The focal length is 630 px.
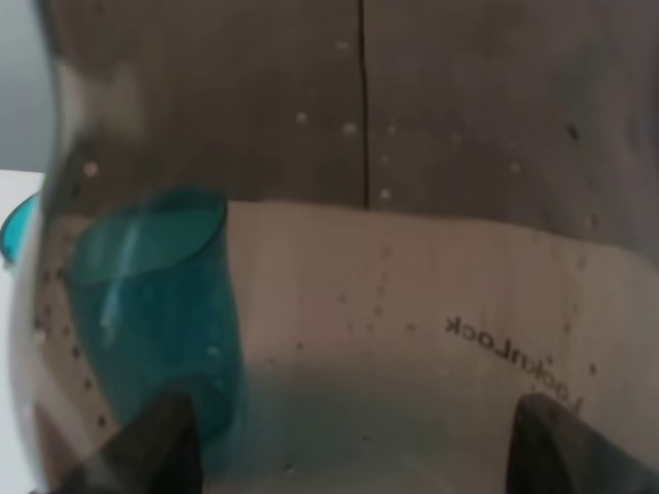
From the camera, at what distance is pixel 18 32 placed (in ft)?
1.560

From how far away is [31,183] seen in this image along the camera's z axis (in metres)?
0.380

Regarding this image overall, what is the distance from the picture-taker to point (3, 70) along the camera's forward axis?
0.498 m

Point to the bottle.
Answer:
(412, 257)
